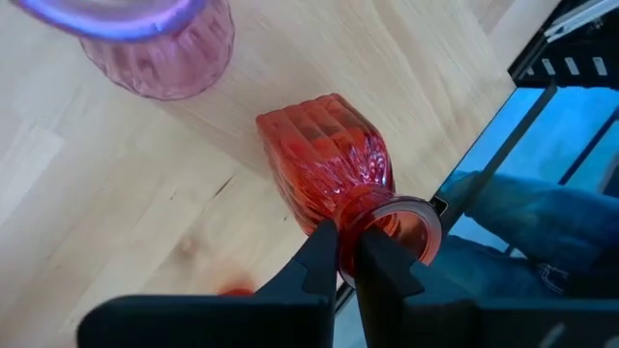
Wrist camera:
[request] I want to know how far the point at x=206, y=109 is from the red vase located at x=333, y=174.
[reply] That's roughly 109 mm.
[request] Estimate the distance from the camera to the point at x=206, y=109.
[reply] 191 mm, roughly.
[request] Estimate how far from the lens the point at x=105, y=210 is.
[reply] Estimated at 318 mm.
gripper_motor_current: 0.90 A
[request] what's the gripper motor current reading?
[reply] 0.90 A
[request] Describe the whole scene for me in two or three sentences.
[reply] A dark gripper reaches in from the bottom of the view toward a red ribbed glass vessel lying near the edge of a light wood tabletop. A pinkish-purple ribbed glass vessel with a bluish-purple rim is at the upper left. Beyond the table edge there's a bright blue area, some dark bars and what looks like blue fabric.
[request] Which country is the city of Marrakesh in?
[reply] Marrakesh is in Morocco.
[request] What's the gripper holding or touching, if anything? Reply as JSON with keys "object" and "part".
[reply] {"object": "red ribbed glass vessel", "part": "rim"}
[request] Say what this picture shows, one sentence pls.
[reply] A wrist-camera view of a dark gripper at the mouth of a red ribbed glass vessel on a light wood table, with a purple-toned one nearby.
